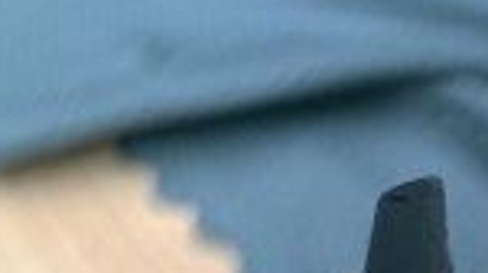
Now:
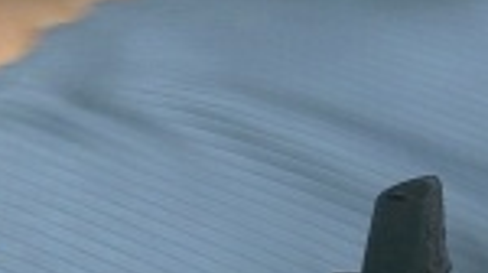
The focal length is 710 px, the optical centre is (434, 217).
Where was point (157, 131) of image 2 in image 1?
out of view
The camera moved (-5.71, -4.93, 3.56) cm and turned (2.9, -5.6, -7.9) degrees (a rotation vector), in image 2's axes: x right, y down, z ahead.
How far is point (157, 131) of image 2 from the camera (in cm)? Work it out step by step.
Match in image 1: out of view, so can't triangulate
Depth ≈ 15.4 cm
